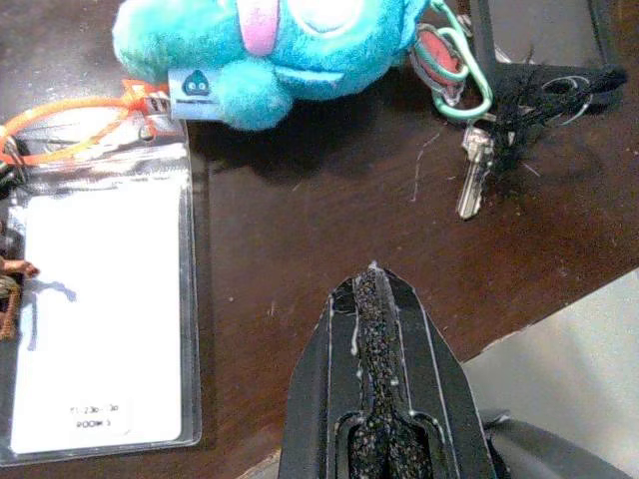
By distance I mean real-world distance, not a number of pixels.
The spot at pixel 47,290 and the spot at pixel 74,320 are 1.3cm apart.
Along the camera's viewing axis, the spot at pixel 74,320 is 12.5cm out.
The z-distance from the camera to the spot at pixel 318,362 is 7.7cm.
Going straight from the spot at pixel 318,362 to the spot at pixel 250,18 covers 9.9cm.
Measured from the camera, the farther of the spot at pixel 351,307 and the spot at pixel 152,261 is the spot at pixel 152,261.
A straight line from the spot at pixel 288,68 to the spot at pixel 351,307 would be 7.9cm long.
